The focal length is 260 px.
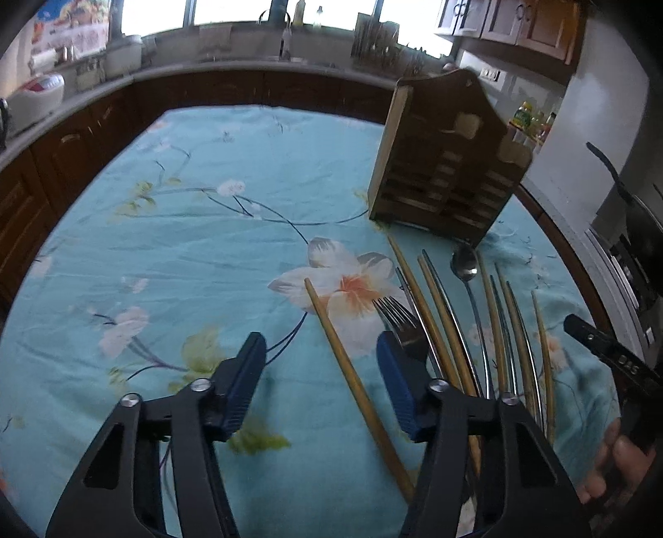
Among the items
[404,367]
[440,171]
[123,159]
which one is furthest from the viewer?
[123,159]

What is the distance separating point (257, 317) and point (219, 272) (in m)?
0.05

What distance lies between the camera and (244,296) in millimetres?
170

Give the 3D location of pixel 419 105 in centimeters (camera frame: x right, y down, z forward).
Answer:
(10.1, -16.7, 20.2)

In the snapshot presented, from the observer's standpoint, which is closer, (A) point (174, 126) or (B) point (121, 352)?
(B) point (121, 352)

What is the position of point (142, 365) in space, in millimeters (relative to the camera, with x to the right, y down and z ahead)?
(-110, 58, 123)

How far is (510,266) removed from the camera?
0.25 meters

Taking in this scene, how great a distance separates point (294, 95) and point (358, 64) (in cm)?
54.7

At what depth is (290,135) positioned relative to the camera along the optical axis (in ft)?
1.19

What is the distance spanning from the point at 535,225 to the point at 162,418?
1.898 feet

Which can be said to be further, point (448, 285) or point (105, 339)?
point (448, 285)

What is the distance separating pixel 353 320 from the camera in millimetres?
174

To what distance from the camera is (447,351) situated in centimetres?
16.9

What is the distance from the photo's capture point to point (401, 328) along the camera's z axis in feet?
0.57

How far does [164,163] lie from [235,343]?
0.26 m

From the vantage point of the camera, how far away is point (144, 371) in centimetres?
12.2

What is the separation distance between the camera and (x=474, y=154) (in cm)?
18.0
